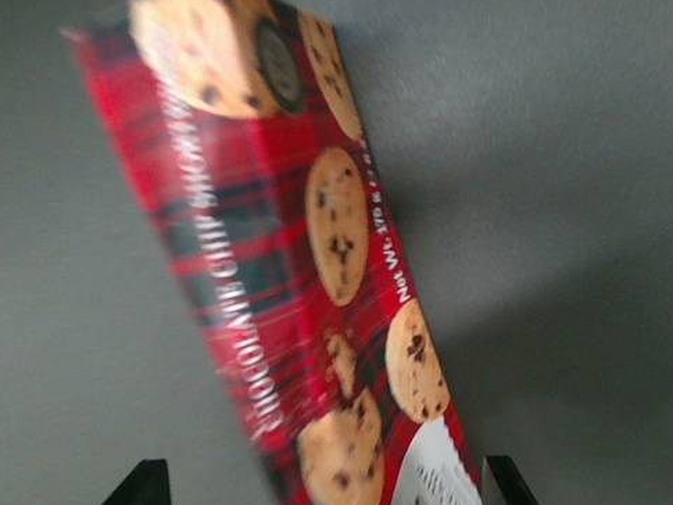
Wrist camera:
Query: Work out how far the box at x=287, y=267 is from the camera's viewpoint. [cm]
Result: 12.9 centimeters
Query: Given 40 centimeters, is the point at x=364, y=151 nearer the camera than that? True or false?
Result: True
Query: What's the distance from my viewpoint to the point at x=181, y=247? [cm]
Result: 12.5 centimeters
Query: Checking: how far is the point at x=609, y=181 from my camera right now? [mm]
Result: 197 millimeters
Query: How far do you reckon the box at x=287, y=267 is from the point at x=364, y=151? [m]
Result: 0.082 meters
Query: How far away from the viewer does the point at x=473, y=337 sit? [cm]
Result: 22.1 centimeters
